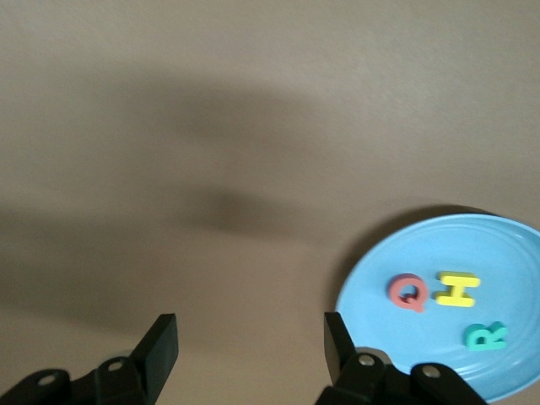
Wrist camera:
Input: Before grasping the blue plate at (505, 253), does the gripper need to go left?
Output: Nope.
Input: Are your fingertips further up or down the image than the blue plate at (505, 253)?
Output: Down.
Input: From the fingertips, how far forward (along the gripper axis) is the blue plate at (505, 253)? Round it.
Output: Around 11 cm.
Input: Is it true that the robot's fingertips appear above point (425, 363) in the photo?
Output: Yep.
